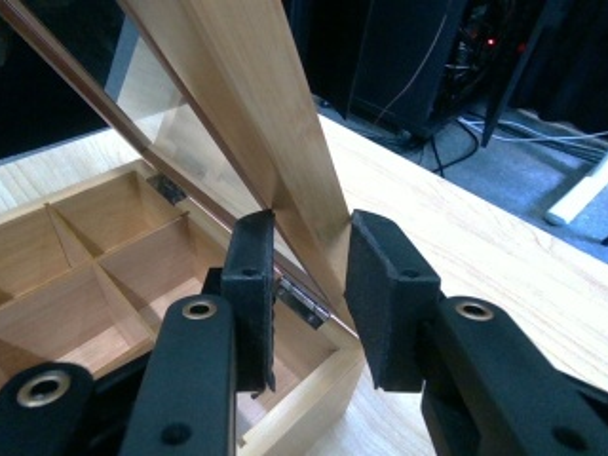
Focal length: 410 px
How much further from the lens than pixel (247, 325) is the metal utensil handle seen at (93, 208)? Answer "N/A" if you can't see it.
N/A
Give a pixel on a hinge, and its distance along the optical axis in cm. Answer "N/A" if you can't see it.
(301, 303), 23.4 cm
